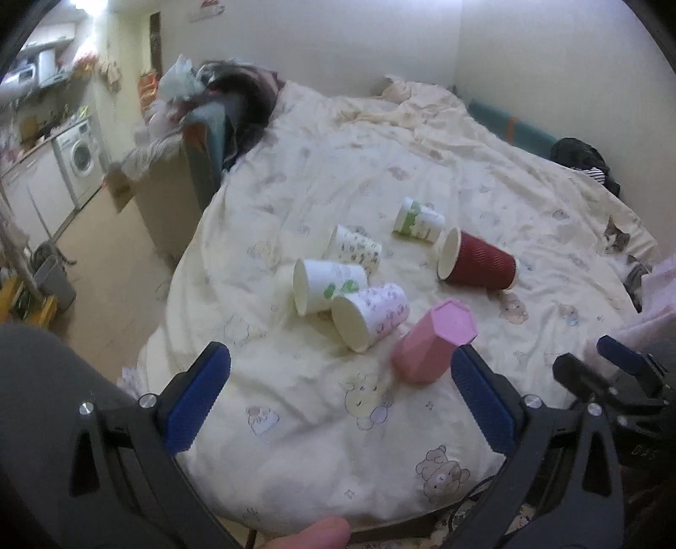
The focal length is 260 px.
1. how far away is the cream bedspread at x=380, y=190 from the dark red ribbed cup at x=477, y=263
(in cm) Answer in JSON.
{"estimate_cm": 31.1}
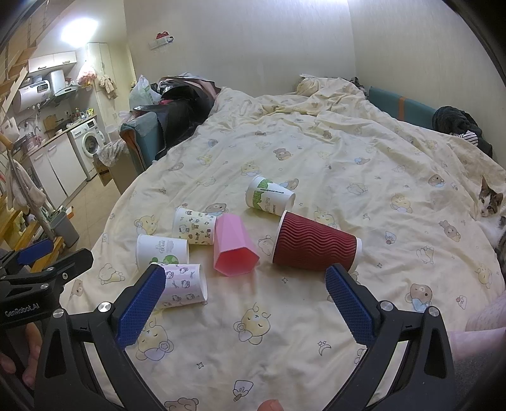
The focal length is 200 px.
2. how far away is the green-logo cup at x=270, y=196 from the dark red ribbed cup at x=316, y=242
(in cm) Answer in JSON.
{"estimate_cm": 14.1}
